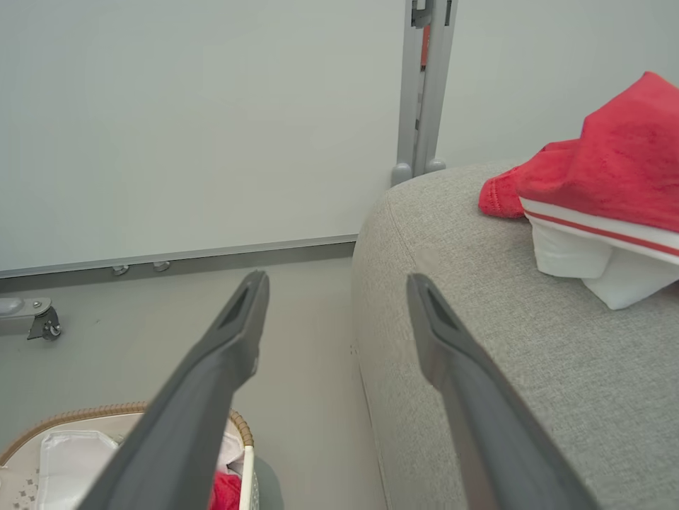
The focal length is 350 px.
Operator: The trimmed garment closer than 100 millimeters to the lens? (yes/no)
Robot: no
